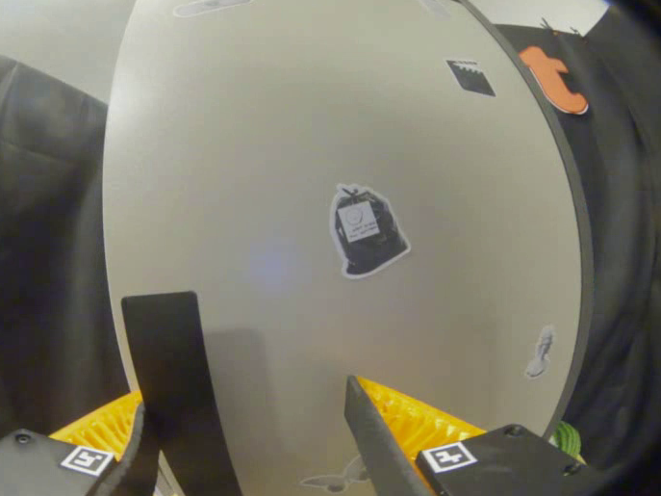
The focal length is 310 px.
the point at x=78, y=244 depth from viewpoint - 61.6 cm
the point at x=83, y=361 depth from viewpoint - 53.2 cm
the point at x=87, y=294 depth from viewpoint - 60.8 cm
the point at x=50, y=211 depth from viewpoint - 53.3 cm
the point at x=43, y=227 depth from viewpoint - 50.5 cm
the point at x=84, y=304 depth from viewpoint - 59.0 cm
